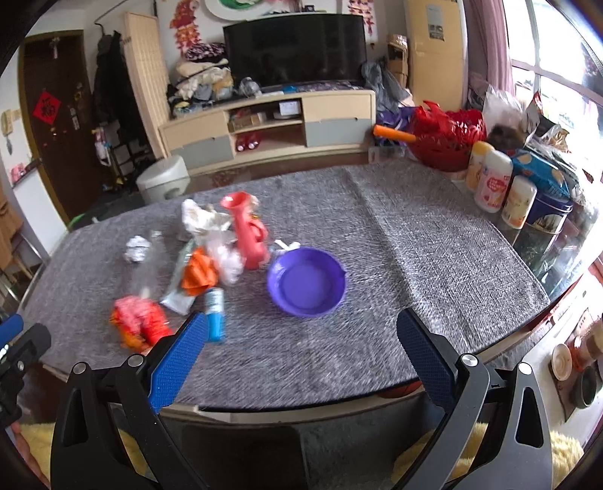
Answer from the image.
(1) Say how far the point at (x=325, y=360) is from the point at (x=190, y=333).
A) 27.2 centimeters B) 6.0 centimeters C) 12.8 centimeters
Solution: C
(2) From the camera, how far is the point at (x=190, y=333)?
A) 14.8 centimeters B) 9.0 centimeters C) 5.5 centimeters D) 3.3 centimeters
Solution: B
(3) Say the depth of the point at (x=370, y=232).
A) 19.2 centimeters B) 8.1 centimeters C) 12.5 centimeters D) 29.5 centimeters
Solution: D
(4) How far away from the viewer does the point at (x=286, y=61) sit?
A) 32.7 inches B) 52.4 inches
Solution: B
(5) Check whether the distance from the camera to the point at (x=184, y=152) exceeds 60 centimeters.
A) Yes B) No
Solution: A
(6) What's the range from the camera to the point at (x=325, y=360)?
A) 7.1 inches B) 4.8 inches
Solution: A
